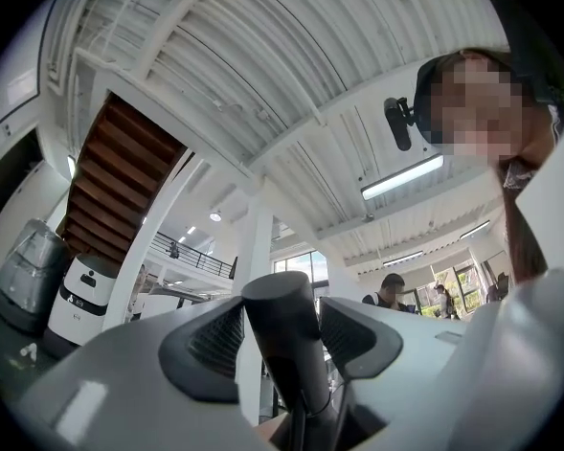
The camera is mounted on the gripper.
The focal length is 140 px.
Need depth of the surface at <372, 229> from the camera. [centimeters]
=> 276.6
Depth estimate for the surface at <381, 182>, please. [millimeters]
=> 1481
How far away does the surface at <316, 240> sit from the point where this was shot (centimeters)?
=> 275.5
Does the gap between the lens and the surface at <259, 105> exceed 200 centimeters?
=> no
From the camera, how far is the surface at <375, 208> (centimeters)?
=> 226.6
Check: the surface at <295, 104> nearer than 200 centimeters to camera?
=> yes
